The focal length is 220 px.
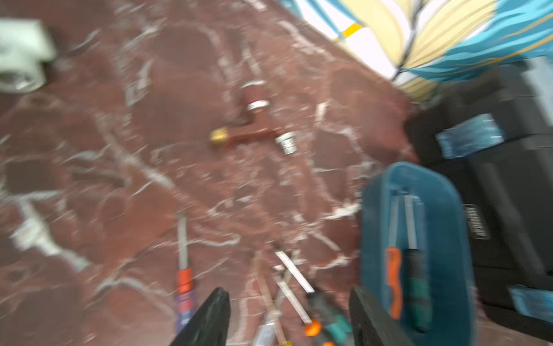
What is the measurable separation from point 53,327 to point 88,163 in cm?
14.6

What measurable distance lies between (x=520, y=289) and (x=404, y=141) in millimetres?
288

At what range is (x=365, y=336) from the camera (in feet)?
0.257

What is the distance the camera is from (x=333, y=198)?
0.342 metres

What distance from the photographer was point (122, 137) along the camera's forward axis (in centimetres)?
26.8

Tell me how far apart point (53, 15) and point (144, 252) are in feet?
0.946

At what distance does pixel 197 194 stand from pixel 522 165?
1.497ft

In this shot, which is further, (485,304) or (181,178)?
(485,304)

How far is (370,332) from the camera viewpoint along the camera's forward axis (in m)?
0.072

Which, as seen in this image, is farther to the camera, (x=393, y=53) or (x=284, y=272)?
(x=393, y=53)

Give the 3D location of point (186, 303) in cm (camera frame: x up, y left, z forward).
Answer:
(-13.3, 9.8, 24.6)

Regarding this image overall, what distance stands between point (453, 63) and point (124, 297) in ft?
2.132

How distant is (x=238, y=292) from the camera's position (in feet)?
0.870

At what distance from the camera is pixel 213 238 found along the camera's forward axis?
27.1 centimetres

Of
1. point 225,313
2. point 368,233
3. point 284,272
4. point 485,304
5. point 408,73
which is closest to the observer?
point 225,313

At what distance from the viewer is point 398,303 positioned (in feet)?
1.061

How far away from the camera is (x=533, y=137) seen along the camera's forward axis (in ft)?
0.921

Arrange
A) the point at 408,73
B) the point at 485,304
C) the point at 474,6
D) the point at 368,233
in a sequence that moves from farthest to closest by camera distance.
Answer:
the point at 408,73, the point at 485,304, the point at 474,6, the point at 368,233

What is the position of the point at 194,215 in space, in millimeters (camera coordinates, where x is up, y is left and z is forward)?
(-48, 99, 271)

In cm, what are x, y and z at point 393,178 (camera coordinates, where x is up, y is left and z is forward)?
(-0.8, -19.8, 35.9)

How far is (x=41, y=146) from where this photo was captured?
0.241m

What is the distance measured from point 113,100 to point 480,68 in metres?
0.644

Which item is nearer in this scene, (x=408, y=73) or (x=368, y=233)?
(x=368, y=233)
